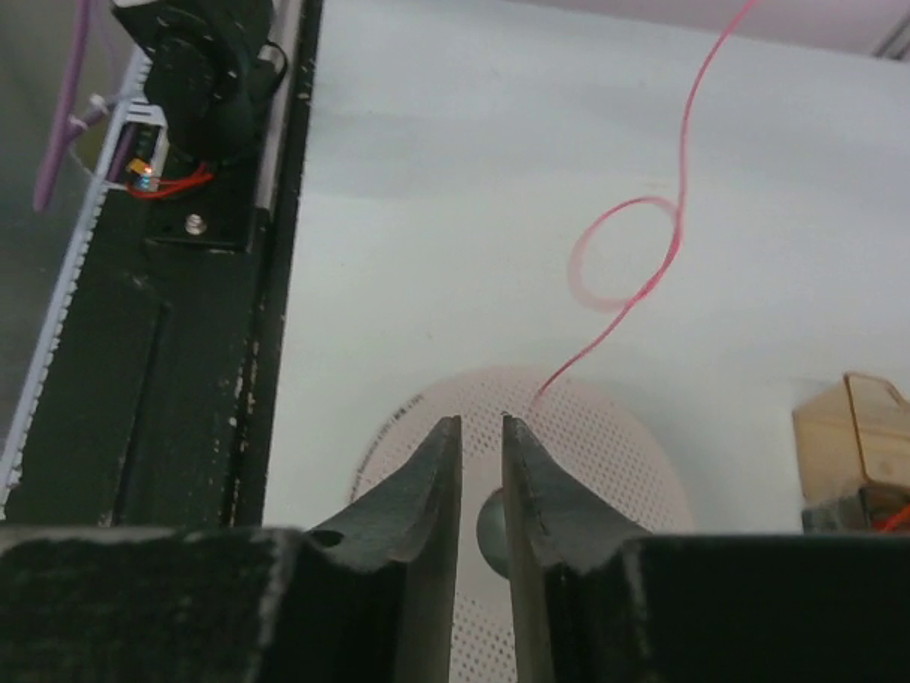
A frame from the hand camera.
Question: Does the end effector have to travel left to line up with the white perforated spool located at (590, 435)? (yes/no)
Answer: No.

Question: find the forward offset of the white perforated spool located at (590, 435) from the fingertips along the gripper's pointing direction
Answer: 11 centimeters.

